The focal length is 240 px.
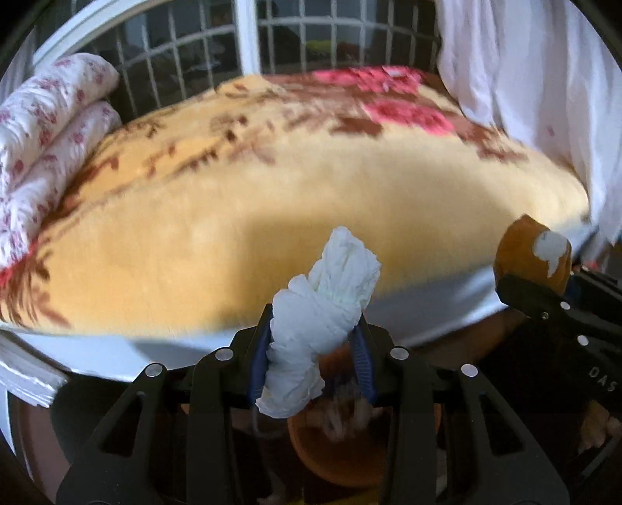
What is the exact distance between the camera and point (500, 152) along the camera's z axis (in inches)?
11.66

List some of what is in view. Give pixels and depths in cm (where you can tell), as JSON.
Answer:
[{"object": "folded white-and-pink quilt", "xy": [46, 143]}, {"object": "yellow floral blanket", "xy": [271, 202], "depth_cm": 19.2}, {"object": "crumpled white tissue wad", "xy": [323, 307], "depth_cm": 9.4}]

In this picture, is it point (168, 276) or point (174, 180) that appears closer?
point (168, 276)

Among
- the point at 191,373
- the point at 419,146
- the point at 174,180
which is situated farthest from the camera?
the point at 419,146

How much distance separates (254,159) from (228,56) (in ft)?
2.162

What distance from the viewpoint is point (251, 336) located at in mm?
93

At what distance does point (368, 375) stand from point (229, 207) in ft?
0.558

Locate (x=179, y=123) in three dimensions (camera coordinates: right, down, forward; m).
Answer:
(-0.286, -0.277, 0.400)

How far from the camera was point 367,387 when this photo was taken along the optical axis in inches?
2.82

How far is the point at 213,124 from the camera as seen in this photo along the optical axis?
0.365 m

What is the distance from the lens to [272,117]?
372mm

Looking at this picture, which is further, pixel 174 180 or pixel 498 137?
pixel 498 137

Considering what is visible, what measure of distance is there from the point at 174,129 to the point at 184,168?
191mm

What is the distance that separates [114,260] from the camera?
6.13 inches

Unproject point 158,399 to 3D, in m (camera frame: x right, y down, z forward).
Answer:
(-0.044, 0.042, 0.048)

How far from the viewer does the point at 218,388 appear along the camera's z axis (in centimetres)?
5.9

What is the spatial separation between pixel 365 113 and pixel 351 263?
0.412 m

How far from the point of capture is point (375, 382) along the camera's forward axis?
68 millimetres
